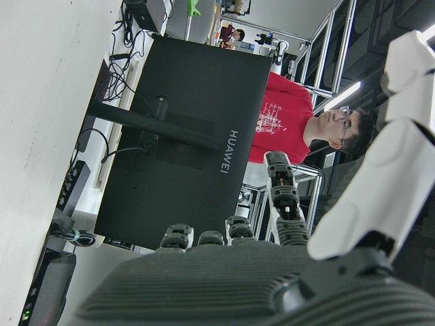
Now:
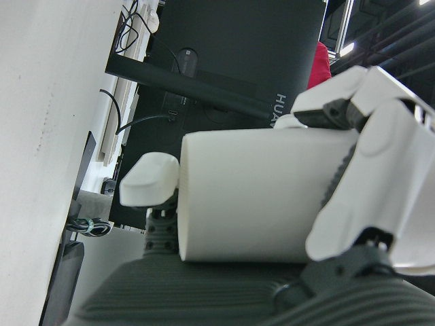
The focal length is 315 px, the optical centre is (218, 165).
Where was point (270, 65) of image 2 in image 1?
[225, 108]
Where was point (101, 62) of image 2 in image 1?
[80, 110]
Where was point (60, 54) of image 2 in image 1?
[42, 107]
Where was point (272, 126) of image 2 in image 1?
[226, 156]
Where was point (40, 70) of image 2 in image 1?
[26, 117]
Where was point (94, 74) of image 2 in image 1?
[73, 118]
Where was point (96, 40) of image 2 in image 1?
[74, 95]
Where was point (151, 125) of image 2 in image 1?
[130, 156]
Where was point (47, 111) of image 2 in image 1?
[32, 142]
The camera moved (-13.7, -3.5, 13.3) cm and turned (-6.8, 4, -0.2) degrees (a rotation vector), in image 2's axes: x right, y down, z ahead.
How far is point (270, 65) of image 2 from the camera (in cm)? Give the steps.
In image 1: (225, 108)
Lens distortion: small
Corrected for the turn = (225, 108) rotated by (6.8, -4, 0.2) degrees = (203, 68)
Shift in x = 203 - 270 = -67 px
Pixels from centre = 203 - 218 = -15 px
Depth = (focal length × move right - pixels from centre × move ahead) / shift = (315 × (-13.7) - (-15) × 13.3) / (-67) = (-4315.5 - (-199.5)) / (-67) = -4116 / (-67) = 61.4 cm
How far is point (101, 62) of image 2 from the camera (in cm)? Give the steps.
In image 1: (80, 110)
Lens distortion: small
Corrected for the turn = (80, 110) rotated by (6.8, -4, 0.2) degrees = (49, 67)
Shift in x = 49 - 101 = -52 px
Pixels from centre = 49 - 218 = -169 px
Depth = (focal length × move right - pixels from centre × move ahead) / shift = (315 × (-13.7) - (-169) × 13.3) / (-52) = (-4315.5 - (-2247.7)) / (-52) = -2067.8 / (-52) = 39.8 cm
